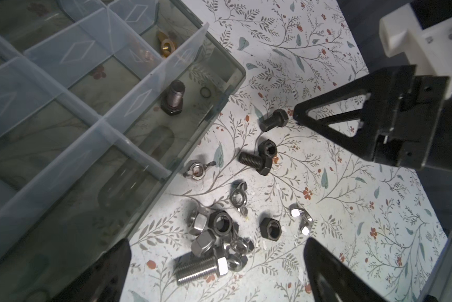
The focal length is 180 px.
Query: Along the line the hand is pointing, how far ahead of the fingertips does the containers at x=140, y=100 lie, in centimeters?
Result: Around 9.9 centimeters to go.
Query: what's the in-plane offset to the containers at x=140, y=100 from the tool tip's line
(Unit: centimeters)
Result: Move the gripper 7.0 centimeters to the left and 5.2 centimeters up.
